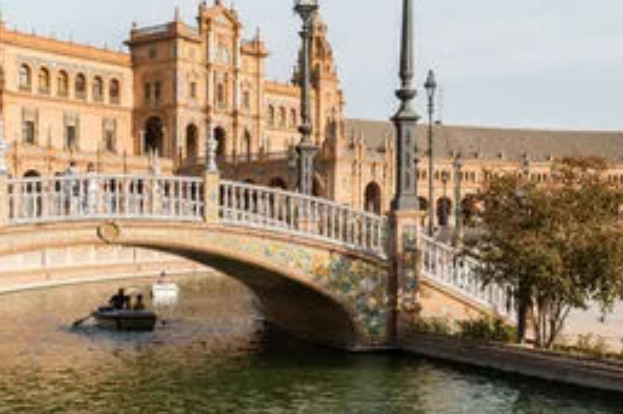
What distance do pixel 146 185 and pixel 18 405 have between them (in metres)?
5.76

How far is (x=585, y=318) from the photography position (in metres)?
25.9

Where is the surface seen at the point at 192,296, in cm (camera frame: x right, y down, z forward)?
(-483, 361, 3852)

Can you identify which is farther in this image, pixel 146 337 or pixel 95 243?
pixel 146 337

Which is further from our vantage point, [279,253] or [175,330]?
[175,330]

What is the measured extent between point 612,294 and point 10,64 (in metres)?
65.0

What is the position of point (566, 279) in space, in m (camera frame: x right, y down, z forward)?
(4.91, 1.39, 19.04)

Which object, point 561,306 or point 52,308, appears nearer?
point 561,306

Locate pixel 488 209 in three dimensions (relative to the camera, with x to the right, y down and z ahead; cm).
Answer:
(361, 3, 1997)

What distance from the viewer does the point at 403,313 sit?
22174 mm

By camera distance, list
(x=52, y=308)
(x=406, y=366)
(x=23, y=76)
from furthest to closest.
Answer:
1. (x=23, y=76)
2. (x=52, y=308)
3. (x=406, y=366)

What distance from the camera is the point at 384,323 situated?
22232 millimetres

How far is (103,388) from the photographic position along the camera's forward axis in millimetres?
18331

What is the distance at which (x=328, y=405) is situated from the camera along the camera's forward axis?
1722 cm

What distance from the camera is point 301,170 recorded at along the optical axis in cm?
2352

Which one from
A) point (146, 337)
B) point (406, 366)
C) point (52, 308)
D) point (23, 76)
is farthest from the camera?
point (23, 76)

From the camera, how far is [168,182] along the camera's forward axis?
21.5 metres

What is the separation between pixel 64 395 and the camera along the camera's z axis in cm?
1760

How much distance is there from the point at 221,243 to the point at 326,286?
103 inches

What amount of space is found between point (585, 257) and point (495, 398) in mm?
3427

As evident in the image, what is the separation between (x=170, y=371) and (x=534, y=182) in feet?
28.1

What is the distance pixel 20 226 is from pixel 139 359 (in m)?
4.41

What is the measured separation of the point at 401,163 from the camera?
20.8 metres
